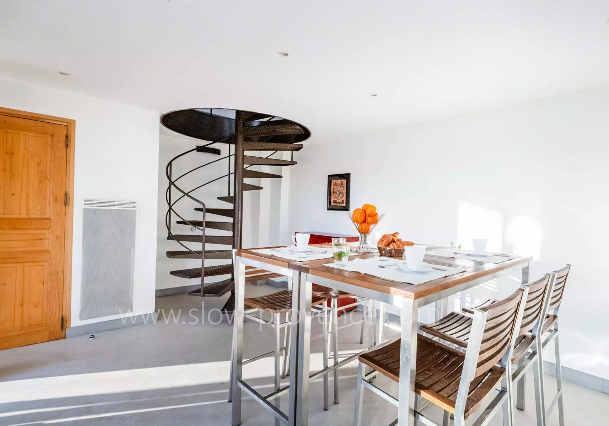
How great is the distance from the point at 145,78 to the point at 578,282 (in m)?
4.04

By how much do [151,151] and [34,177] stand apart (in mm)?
1101

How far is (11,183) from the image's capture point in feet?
9.64

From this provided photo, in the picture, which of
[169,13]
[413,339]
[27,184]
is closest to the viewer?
[413,339]

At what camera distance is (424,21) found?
1790 mm

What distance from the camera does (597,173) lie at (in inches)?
102

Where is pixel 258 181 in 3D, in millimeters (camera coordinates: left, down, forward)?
(824, -562, 5742)

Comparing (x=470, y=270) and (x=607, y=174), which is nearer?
(x=470, y=270)

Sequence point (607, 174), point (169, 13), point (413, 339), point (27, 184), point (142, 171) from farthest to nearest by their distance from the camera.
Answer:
1. point (142, 171)
2. point (27, 184)
3. point (607, 174)
4. point (169, 13)
5. point (413, 339)

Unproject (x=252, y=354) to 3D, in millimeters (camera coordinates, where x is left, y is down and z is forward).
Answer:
(472, 1292, 2916)

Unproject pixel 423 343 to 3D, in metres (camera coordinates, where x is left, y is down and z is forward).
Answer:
(-0.60, 0.66, 1.62)

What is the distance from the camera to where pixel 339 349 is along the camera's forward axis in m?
3.13

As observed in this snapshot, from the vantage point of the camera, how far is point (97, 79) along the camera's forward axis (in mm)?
2791

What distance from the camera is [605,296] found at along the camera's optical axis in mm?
2566

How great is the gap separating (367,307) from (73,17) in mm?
3462

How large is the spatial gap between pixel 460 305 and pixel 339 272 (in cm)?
268

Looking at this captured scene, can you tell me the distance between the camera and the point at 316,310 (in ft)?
7.91

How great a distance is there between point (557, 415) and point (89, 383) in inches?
131

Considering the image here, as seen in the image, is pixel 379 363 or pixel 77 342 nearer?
pixel 379 363

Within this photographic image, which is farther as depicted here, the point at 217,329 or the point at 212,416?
the point at 217,329

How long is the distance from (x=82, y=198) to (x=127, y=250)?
707mm

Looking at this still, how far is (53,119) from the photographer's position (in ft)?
10.2

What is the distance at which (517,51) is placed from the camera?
81.9 inches
